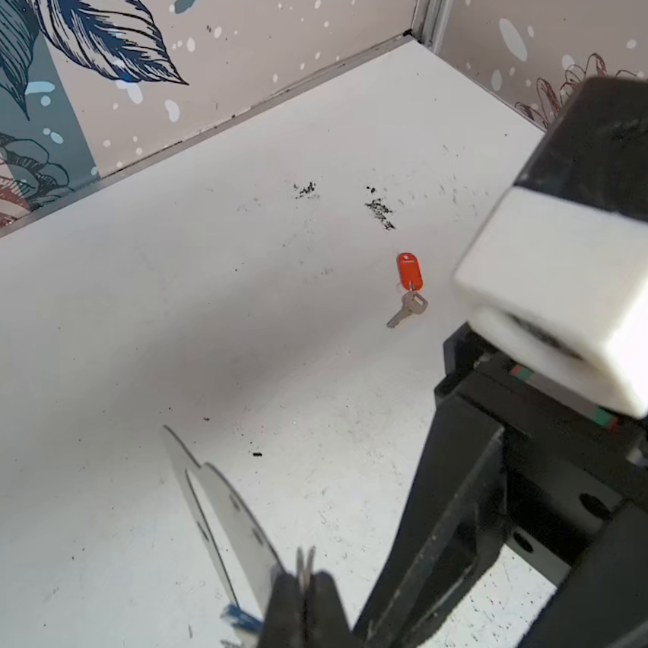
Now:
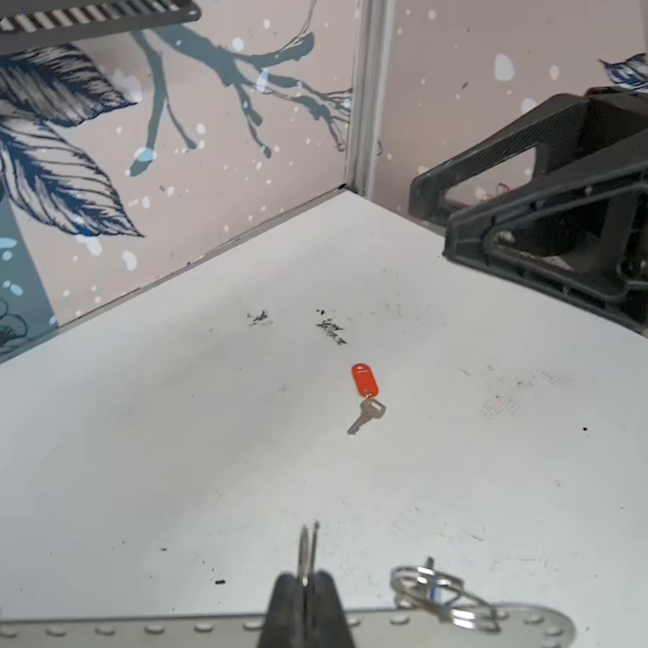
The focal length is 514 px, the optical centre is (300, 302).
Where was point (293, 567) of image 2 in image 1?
[324, 449]
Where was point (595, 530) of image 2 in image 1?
hidden
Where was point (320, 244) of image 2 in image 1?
[377, 107]
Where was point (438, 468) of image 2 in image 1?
hidden
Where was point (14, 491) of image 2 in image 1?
[67, 349]
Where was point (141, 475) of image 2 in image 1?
[185, 346]
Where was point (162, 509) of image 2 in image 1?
[205, 382]
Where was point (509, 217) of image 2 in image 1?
moved
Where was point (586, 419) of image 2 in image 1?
hidden
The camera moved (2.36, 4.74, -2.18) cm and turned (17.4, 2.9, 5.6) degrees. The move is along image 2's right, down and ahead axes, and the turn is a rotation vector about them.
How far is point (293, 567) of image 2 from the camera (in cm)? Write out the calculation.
Match in image 1: (324, 449)
Lens distortion: small, but non-square pixels can throw off triangulation
Estimated depth ≈ 42.0 cm
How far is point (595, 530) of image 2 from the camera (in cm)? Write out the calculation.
Match in image 1: hidden, so can't triangulate
Estimated depth ≈ 45.4 cm
